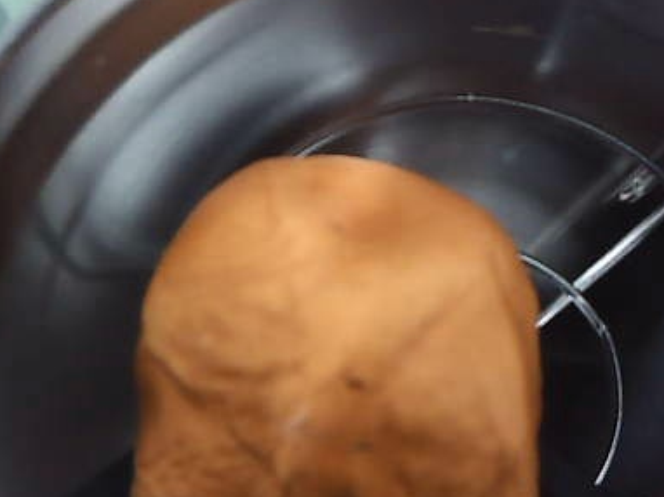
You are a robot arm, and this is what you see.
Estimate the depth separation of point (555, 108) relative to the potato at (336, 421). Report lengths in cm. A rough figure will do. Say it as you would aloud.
seven centimetres
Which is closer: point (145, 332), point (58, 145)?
point (145, 332)
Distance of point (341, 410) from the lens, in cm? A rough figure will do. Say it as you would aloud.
eight centimetres
